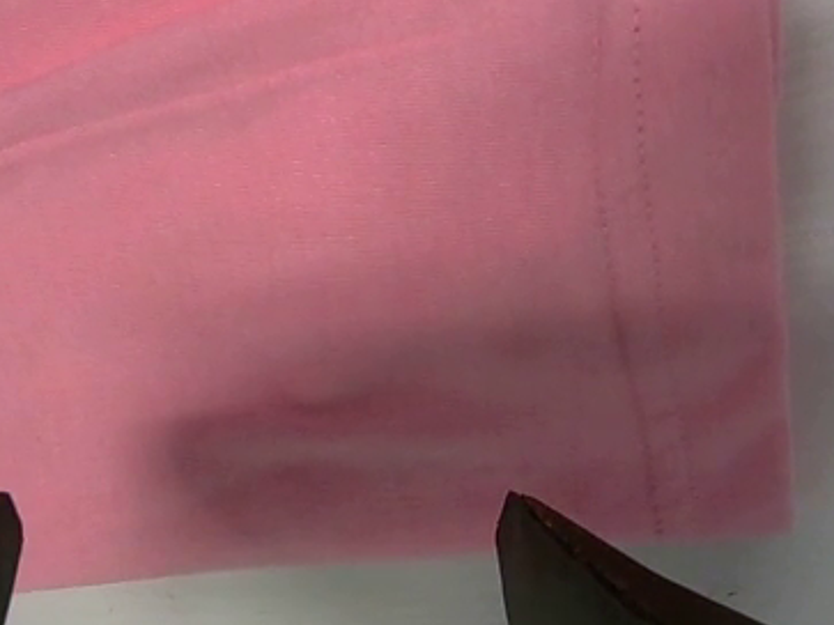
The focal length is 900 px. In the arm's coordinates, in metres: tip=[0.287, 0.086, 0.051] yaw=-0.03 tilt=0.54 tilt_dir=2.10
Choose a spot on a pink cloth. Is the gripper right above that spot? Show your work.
Pink cloth: at (235, 205)
Where the gripper would land: (324, 414)
Gap right in the picture ≈ -0.017 m
Gap up in the picture ≈ 0.042 m
Picture right, in the arm's axes = (cos(yaw), sin(yaw)) = (cos(-0.03), sin(-0.03)) = (1.000, -0.030)
Picture up, in the arm's axes = (-sin(yaw), cos(yaw)) = (0.030, 1.000)
Move = gap right × picture right + gap up × picture up = -0.017 × (1.000, -0.030) + 0.042 × (0.030, 1.000) = (-0.016, 0.043) m
Target = tip + move = (0.287, 0.086) + (-0.016, 0.043) = (0.271, 0.129) m
Distance to move = √((-0.016)² + 0.043²) = 0.046 m
Lined up (within 0.02 m)? 0.046 ≥ 0.02, so no
